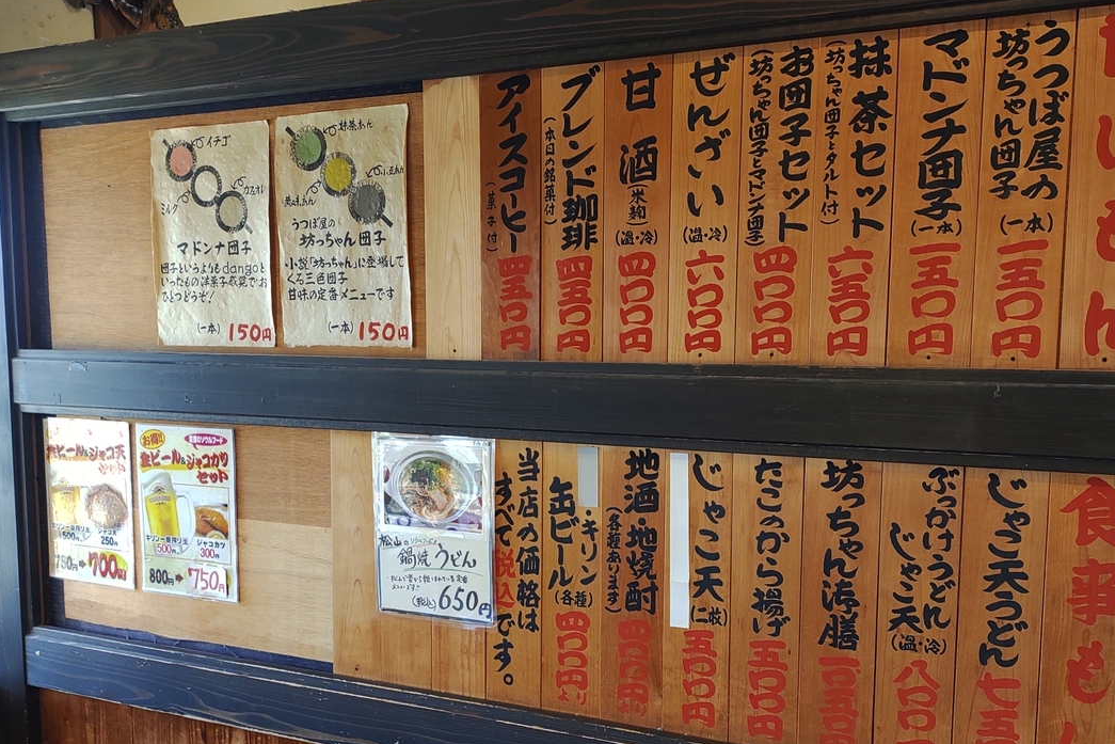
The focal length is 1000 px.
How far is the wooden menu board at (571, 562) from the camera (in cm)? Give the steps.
Opposite edges: (575, 445), (571, 712)
Physical span ≈ 38.9 cm
Span in pixels = sqrt((575 - 571)^2 + (712 - 445)^2) = 267 px
Depth = focal length * physical span / span in pixels = 1000 * 38.9 / 267 = 145.7 cm
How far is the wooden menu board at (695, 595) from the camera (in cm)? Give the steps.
Opposite edges: (699, 451), (693, 735)
Physical span ≈ 38.4 cm
Span in pixels = sqrt((699 - 693)^2 + (735 - 451)^2) = 284 px
Depth = focal length * physical span / span in pixels = 1000 * 38.4 / 284 = 135.2 cm
